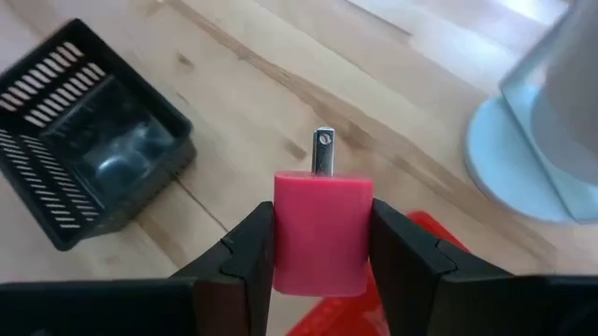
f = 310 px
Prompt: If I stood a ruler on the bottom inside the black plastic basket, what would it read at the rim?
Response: 5.2cm

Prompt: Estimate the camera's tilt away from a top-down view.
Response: 19°

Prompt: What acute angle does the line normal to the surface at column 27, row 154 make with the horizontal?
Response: 11°

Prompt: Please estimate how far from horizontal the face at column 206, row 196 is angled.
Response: 0°

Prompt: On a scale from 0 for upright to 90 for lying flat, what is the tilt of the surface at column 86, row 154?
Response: 88°

